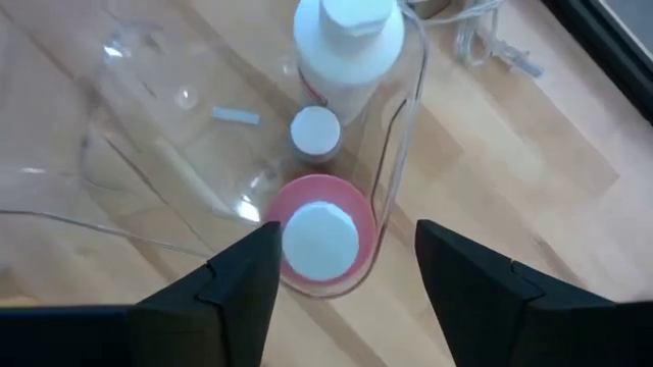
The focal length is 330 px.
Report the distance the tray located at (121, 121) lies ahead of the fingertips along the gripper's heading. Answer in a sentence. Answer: The fingertips would draw level with the tray located at (121, 121) after a forward move of 7.2 in.
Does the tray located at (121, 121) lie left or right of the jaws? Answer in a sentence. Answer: Relative to the end effector, the tray located at (121, 121) falls on the left.
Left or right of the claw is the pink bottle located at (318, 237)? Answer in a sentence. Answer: Relative to my fingers, the pink bottle located at (318, 237) is on my left.
